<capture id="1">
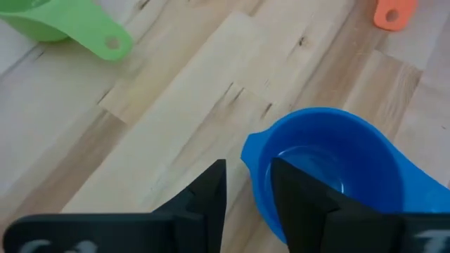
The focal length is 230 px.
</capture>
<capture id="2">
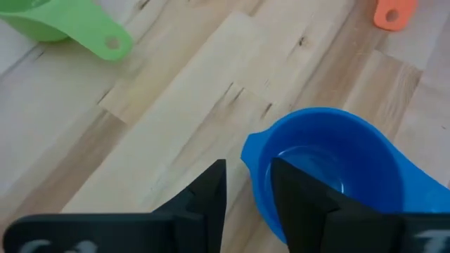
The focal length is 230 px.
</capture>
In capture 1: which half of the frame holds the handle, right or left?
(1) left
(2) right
2
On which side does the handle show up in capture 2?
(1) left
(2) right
2
